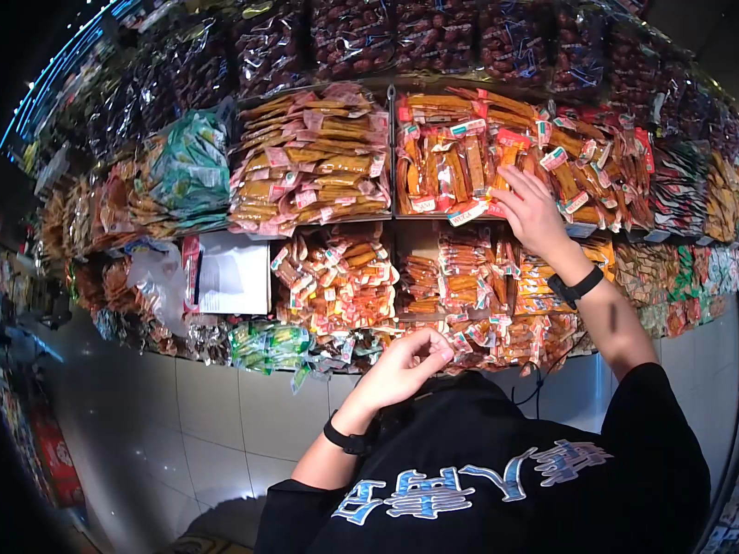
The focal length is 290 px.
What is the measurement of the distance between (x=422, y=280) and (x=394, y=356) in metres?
0.39

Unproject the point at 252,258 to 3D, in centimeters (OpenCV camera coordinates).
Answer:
(-28.0, -4.4, 63.8)

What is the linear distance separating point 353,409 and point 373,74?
522 millimetres

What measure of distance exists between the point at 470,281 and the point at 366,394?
442 millimetres

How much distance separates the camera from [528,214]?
35.3 centimetres

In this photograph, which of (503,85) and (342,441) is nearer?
(342,441)

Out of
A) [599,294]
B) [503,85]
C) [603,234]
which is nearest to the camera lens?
[599,294]

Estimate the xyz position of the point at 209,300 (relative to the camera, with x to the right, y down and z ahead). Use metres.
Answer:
(-0.417, 0.059, 0.651)

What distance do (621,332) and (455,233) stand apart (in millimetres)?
459

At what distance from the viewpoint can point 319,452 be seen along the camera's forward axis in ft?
1.10

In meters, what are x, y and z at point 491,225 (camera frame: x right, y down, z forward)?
(0.291, -0.125, 0.631)

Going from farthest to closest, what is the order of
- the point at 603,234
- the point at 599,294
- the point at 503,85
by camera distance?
1. the point at 603,234
2. the point at 503,85
3. the point at 599,294

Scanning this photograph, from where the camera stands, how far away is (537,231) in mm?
355

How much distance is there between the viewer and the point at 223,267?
646mm

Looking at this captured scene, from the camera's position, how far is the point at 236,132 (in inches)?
17.66

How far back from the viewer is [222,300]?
64.6 centimetres

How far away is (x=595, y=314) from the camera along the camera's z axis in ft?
1.02

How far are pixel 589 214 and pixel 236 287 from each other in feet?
2.59

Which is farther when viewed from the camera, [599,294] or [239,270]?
[239,270]

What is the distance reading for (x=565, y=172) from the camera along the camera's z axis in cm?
38.5

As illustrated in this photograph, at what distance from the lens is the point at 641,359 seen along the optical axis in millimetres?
248

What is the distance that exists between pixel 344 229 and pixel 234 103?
13.98 inches

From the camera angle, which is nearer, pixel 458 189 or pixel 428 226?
pixel 458 189
